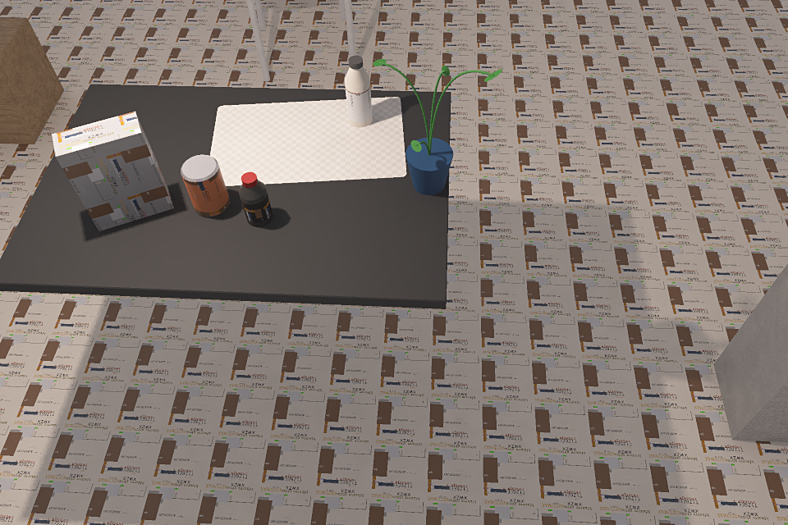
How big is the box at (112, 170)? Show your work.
Actual span ≈ 15.7 cm
Endpoints: (71, 183), (154, 158)
Span in pixels = √((154 − 71)² + (183 − 158)²) = 87 px
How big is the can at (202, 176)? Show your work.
Actual span ≈ 12.4 cm
Endpoints: (195, 155), (215, 215)
Span in pixels = √((215 − 195)² + (215 − 155)²) = 63 px
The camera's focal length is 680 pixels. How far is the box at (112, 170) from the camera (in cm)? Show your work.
Distance from the camera = focal length × actual span / span in pixels = 680 × 15.7 / 87 = 122.7 cm
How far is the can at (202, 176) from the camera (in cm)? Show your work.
Distance from the camera = focal length × actual span / span in pixels = 680 × 12.4 / 63 = 133.8 cm
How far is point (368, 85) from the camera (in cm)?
146.4
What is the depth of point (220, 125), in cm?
155.3
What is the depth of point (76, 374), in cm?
210.3
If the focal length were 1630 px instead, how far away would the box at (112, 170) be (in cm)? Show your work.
Distance from the camera = focal length × actual span / span in pixels = 1630 × 15.7 / 87 = 294.1 cm
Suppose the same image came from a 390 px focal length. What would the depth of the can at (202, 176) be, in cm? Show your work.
Distance from the camera = focal length × actual span / span in pixels = 390 × 12.4 / 63 = 76.8 cm
